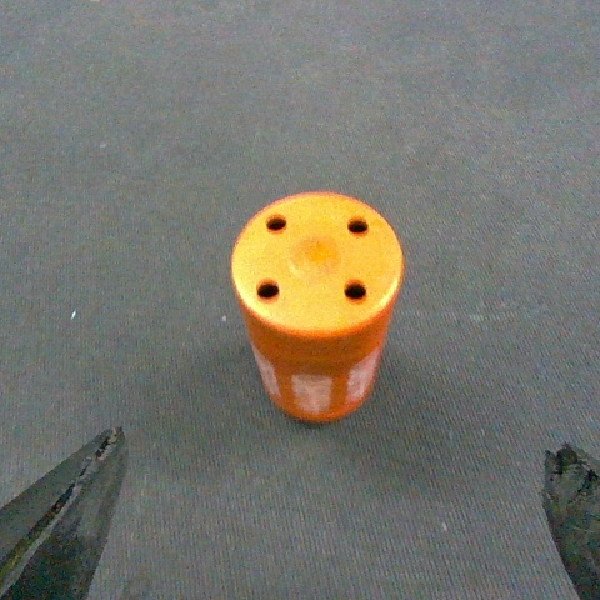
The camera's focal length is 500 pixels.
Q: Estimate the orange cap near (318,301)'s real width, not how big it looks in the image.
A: The orange cap near (318,301) measures 4.1 cm across.
